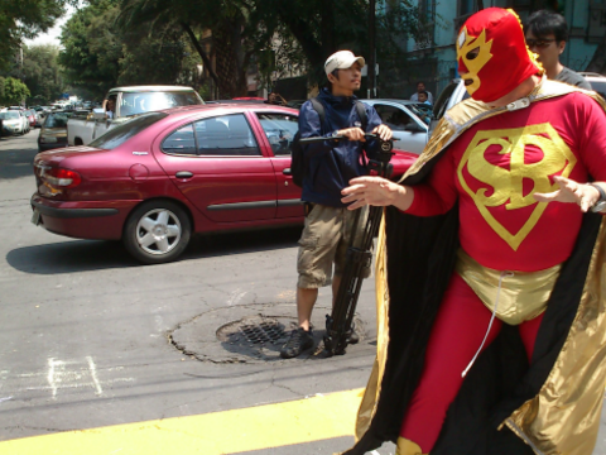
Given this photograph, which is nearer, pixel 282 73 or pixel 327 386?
pixel 327 386

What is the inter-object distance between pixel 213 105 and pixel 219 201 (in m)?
1.15

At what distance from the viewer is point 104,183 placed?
624cm

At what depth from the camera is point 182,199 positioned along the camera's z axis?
6.48 meters

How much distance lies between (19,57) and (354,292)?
75957mm

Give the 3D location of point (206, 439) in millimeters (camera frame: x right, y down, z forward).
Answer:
(-473, 1037, 3221)

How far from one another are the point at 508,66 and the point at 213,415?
234 centimetres

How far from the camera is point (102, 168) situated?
6.27m

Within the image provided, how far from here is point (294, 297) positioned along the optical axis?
5440 millimetres

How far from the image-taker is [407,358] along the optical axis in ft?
7.96

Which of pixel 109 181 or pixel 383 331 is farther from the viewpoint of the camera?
pixel 109 181

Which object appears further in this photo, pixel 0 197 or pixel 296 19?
pixel 296 19

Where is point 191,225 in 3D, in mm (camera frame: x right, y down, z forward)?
(-1128, -19, 6652)

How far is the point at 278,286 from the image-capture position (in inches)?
227

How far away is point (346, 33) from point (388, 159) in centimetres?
1621

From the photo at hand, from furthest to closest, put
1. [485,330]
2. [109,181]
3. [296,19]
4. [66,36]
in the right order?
[66,36]
[296,19]
[109,181]
[485,330]

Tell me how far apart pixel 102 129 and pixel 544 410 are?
36.3 ft

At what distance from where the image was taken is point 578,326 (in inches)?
85.6

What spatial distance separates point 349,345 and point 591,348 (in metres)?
2.36

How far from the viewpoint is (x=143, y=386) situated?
3.86 m

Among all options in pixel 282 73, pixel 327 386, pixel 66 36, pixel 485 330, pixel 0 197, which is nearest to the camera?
pixel 485 330

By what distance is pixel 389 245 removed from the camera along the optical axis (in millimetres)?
2542

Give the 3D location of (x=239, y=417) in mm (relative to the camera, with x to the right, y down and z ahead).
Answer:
(-334, 997, 3442)
